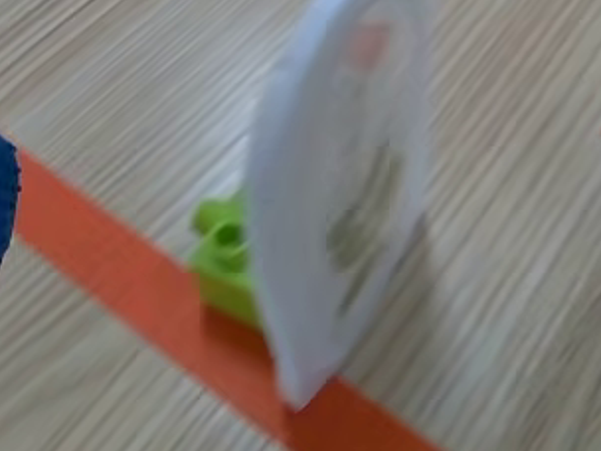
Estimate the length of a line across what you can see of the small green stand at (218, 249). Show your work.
Actual size: about 2.9 cm
Opposite edges: (212, 198), (227, 316)
Size in pixels = sqrt((227 - 212)^2 + (316 - 198)^2) = 119 px
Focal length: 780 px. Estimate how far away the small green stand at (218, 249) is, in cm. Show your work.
Distance = focal length * actual size / size in pixels = 780 * 2.9 / 119 = 19.0 cm
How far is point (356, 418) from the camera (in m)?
0.167
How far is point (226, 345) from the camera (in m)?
0.180
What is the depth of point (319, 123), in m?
0.115
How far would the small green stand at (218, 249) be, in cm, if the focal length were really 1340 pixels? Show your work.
Distance = focal length * actual size / size in pixels = 1340 * 2.9 / 119 = 32.7 cm
